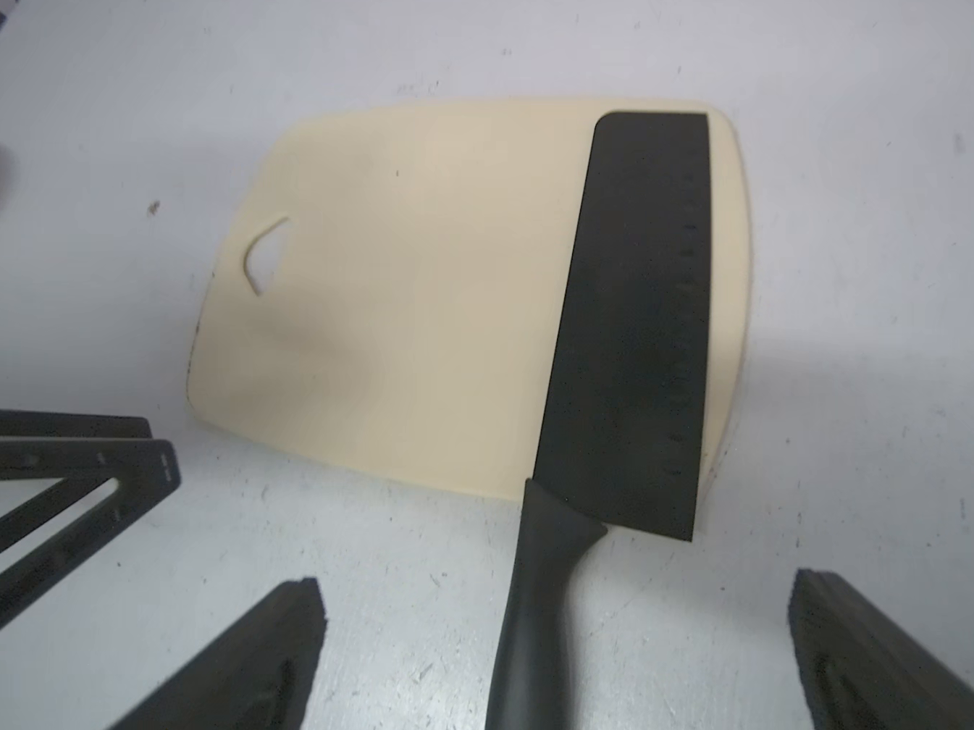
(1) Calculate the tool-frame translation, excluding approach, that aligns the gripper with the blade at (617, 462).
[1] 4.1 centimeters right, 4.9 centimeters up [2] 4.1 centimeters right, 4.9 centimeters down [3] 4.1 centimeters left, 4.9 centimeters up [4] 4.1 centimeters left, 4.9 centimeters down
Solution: 2
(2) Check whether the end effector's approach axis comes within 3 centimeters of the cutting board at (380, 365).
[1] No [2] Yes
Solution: 1
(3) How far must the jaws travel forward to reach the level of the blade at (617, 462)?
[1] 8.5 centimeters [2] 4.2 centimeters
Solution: 1
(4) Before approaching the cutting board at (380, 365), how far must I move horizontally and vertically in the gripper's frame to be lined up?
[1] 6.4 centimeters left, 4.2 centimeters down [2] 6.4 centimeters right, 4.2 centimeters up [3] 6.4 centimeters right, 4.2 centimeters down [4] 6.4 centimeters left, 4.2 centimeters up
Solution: 1
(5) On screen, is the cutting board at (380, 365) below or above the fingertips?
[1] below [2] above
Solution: 2
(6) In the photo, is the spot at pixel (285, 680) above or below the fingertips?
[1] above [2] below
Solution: 2
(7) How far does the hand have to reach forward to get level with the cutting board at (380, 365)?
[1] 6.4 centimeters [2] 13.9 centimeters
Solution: 2
